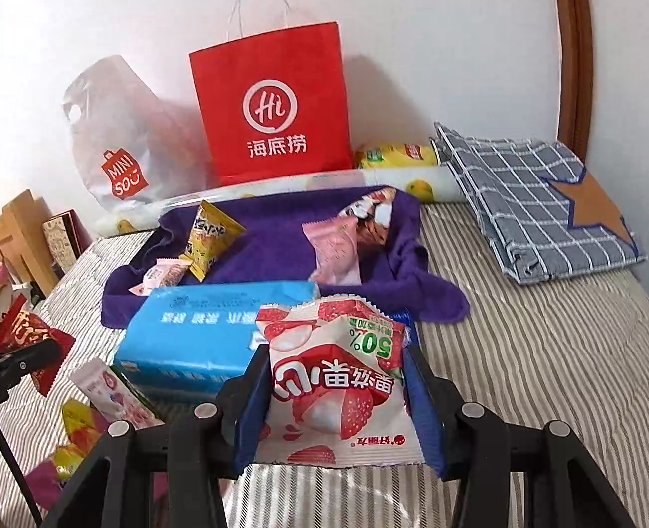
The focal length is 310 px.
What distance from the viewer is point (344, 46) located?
1.453ft

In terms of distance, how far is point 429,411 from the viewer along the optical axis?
0.077 m

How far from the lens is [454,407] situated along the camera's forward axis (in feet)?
0.244

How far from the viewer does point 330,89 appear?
382 mm

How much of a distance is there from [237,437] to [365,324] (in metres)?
0.062

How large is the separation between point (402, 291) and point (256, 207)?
0.860ft

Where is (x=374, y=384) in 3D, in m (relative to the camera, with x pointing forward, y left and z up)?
(0.099, -0.017, -0.042)

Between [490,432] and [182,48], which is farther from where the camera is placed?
[182,48]

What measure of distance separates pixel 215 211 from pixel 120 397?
0.254m

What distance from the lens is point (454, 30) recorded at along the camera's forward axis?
1.302 feet

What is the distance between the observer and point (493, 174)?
381 millimetres

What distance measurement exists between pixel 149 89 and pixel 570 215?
683 mm

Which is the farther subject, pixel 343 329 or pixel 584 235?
pixel 584 235

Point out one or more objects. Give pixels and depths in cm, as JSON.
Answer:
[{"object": "red paper bag", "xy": [273, 112], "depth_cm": 41.1}, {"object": "white strawberry packet", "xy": [337, 376], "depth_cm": 9.8}, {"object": "pale pink packet", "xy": [335, 252], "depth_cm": 28.3}, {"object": "slim white-and-pink packet", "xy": [111, 396], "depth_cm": 14.3}, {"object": "purple towel", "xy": [273, 252], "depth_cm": 36.4}, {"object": "folded blue checked cloth", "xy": [537, 207], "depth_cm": 32.9}]

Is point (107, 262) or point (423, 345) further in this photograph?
point (107, 262)

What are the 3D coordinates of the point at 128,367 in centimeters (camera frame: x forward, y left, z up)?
(18.2, 14.5, -7.4)

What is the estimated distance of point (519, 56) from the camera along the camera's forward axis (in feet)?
1.306
